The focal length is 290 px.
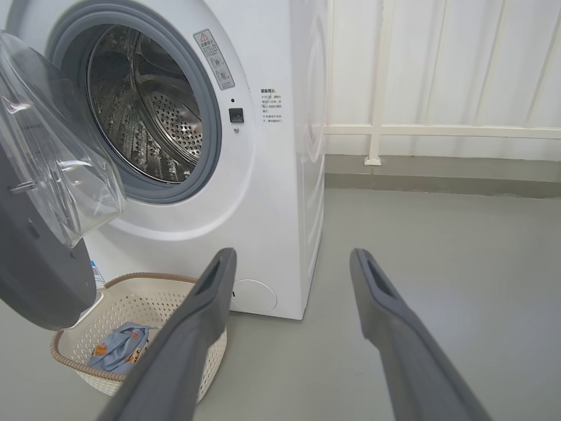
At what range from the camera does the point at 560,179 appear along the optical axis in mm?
1015

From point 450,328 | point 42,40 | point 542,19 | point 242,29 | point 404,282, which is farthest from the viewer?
point 542,19

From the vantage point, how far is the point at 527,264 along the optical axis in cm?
74.2

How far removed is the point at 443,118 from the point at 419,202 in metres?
0.354

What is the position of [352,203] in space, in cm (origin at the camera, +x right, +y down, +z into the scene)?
(27.3, -2.4, 110.3)

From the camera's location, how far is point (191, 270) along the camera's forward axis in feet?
2.002

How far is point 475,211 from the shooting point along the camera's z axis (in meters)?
0.993

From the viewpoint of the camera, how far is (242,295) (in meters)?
0.614

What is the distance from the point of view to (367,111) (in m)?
1.175

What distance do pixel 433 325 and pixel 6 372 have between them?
898 millimetres

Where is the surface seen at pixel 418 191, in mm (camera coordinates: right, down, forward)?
(551, -75, 1147)

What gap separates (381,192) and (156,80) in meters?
0.882

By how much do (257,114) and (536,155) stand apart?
1332 millimetres

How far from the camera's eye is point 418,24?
39.29 inches

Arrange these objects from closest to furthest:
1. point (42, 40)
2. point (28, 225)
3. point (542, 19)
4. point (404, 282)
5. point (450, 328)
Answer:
point (28, 225), point (42, 40), point (450, 328), point (404, 282), point (542, 19)

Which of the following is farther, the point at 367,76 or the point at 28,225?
the point at 367,76

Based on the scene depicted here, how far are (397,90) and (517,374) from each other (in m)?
0.986

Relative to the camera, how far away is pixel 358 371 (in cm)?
53.1

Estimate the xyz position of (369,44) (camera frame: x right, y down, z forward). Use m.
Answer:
(0.330, -0.617, 1.058)

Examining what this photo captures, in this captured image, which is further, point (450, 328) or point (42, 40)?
point (450, 328)

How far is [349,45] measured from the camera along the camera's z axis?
1078 millimetres

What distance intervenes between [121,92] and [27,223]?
59.9cm

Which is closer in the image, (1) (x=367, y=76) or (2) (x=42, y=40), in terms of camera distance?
(2) (x=42, y=40)
